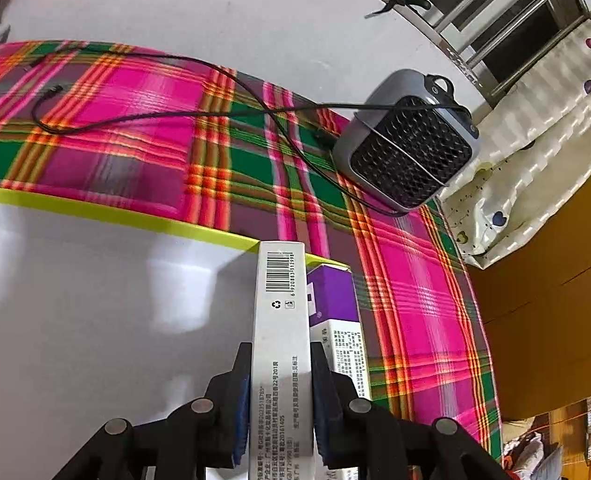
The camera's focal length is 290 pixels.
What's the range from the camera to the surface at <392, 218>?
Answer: approx. 298 millimeters
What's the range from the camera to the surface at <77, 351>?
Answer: approx. 92 millimeters
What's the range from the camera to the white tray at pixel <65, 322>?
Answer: approx. 96 millimeters
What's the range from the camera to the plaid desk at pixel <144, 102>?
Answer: approx. 203 millimeters
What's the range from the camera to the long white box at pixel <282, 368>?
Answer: approx. 96 millimeters
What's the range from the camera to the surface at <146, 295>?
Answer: approx. 124 millimeters
